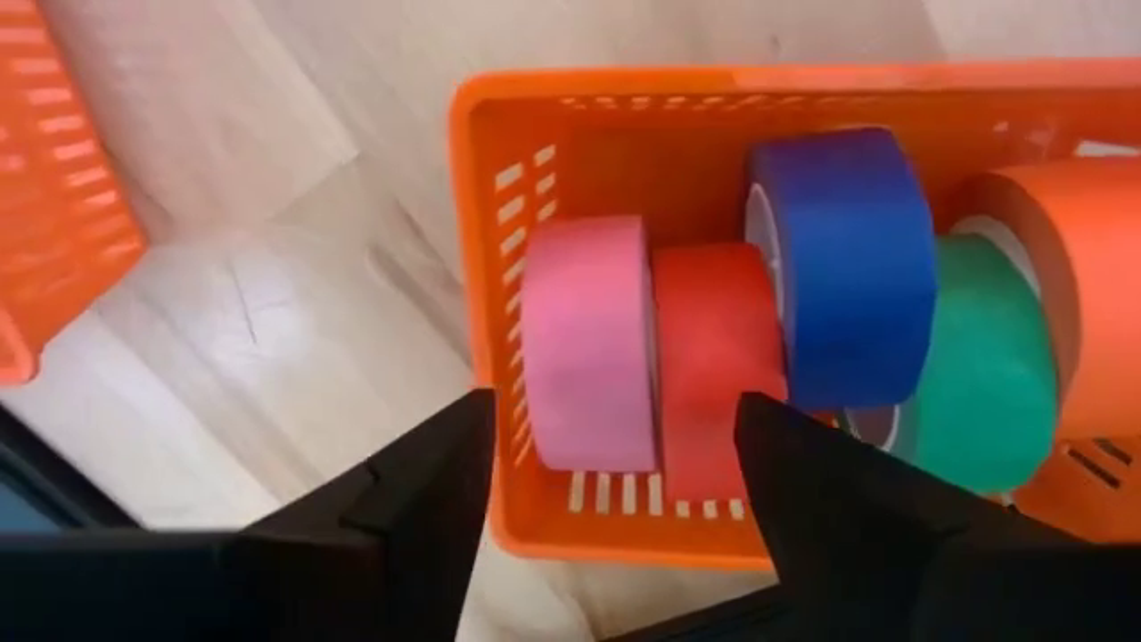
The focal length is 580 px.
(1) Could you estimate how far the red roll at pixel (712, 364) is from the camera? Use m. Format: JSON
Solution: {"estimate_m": 0.110}
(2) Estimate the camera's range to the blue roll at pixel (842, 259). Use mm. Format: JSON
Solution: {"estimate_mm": 99}
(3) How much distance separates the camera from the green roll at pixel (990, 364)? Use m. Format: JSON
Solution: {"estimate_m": 0.104}
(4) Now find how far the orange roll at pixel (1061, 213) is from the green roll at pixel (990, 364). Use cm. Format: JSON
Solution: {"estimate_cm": 2.9}
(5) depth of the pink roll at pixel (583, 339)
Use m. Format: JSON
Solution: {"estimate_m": 0.105}
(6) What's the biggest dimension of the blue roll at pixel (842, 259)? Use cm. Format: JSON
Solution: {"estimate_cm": 5.3}
